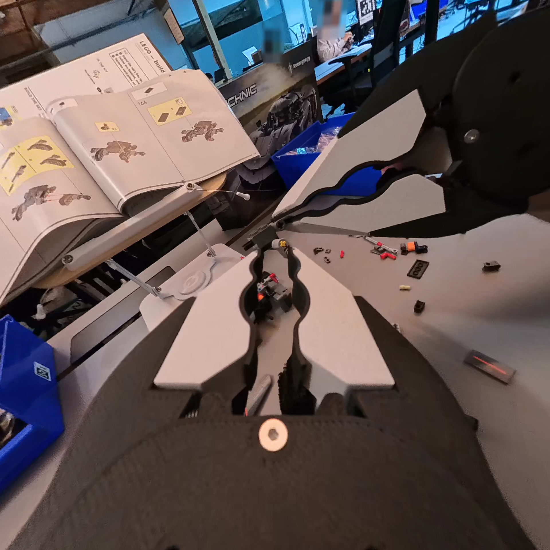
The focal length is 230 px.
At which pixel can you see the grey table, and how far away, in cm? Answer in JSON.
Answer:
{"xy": [446, 326], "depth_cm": 25.2}

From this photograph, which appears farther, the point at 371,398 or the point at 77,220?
the point at 77,220

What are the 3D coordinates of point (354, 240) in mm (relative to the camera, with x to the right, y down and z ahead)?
(138, -60, 401)

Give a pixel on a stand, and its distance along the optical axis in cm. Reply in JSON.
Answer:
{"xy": [190, 283], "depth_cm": 46.8}

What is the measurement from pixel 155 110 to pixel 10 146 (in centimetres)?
19.4

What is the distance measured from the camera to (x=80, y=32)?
182.88 inches

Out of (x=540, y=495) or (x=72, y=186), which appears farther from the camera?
(x=72, y=186)

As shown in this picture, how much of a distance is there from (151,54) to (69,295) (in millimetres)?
2196

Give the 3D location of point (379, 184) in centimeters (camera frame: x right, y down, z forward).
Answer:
(7.3, -6.3, 16.2)

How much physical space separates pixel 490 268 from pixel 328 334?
31.1 centimetres

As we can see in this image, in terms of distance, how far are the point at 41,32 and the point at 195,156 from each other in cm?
745.0

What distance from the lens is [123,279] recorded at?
5.683 ft

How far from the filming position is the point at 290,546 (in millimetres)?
36

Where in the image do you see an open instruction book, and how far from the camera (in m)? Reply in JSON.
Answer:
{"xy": [125, 149], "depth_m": 0.329}

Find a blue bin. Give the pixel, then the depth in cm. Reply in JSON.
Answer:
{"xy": [300, 158], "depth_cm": 49.8}

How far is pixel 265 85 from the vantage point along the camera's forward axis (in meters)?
0.498

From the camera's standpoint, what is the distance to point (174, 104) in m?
0.377

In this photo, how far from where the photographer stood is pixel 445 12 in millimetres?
3631

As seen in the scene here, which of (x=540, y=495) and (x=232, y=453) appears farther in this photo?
(x=540, y=495)

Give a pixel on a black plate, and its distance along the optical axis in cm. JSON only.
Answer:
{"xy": [417, 269], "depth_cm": 31.1}

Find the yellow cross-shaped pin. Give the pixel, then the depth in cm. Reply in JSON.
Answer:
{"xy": [283, 243], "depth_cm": 15.0}

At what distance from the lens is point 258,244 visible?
0.512 ft

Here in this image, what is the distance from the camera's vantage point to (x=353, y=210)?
141mm
